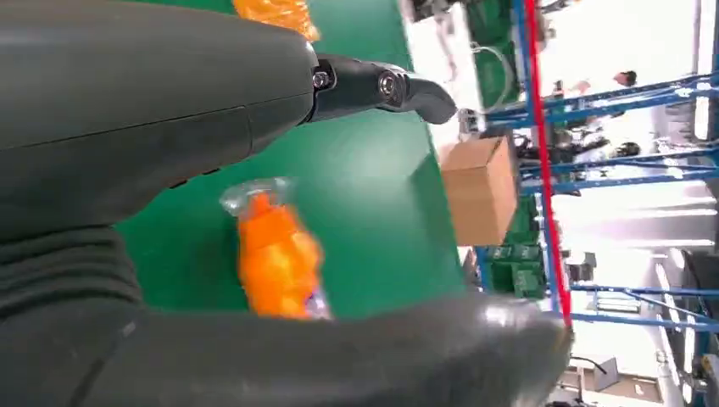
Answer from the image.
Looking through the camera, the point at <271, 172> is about 0.415 meters away.
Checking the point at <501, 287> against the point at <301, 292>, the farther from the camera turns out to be the point at <501, 287>.
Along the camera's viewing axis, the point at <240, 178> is 0.377 meters out.
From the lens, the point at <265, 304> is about 0.343 meters away.
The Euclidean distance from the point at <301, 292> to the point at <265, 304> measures 0.034 meters.
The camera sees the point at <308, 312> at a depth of 0.363 meters.
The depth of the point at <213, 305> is 0.336 meters.
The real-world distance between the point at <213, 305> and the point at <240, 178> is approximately 0.127 meters.
